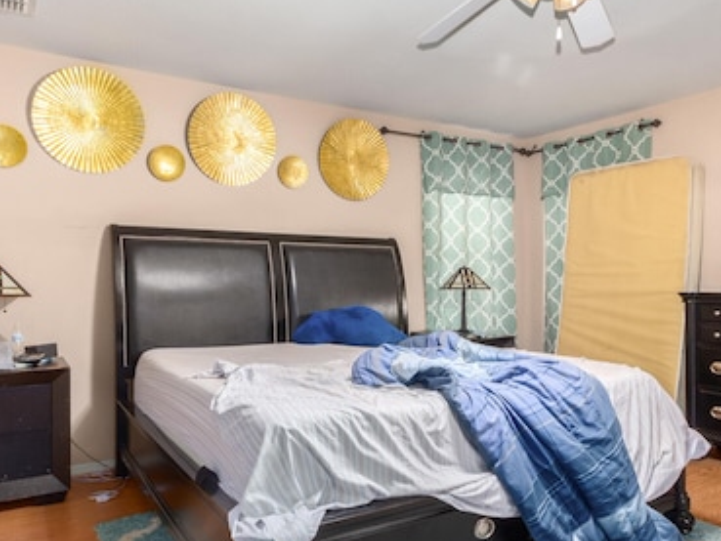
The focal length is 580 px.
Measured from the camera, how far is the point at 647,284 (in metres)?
4.29

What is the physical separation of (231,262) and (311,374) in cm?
168

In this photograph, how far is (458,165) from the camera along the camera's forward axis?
4952 millimetres

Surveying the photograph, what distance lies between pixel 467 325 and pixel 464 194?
111 cm

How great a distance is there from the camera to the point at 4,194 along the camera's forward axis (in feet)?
10.8

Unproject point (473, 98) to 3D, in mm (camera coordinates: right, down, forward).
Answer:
(818, -1234, 4277)

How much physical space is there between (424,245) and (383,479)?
3.22 metres

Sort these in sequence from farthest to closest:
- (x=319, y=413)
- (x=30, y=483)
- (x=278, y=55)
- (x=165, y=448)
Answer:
(x=278, y=55)
(x=30, y=483)
(x=165, y=448)
(x=319, y=413)

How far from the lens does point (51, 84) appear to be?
3.41 m

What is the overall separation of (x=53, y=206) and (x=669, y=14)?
11.5 ft

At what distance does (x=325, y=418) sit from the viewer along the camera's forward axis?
1.68 m

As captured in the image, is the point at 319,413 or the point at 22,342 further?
the point at 22,342

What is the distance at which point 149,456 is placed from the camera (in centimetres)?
268

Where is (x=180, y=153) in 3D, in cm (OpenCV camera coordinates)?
(-117, -75, 382)

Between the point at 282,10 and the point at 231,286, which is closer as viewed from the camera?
the point at 282,10

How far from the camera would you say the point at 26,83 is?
3.36 m

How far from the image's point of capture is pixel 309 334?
12.1 ft

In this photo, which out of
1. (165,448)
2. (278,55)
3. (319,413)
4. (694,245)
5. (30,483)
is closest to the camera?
(319,413)

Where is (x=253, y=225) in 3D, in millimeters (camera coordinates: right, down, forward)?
(-748, -305, 4069)

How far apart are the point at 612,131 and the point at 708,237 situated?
111cm

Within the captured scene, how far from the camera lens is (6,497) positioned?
2784 millimetres

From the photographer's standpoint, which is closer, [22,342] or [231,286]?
[22,342]

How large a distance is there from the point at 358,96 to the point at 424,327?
6.07 ft
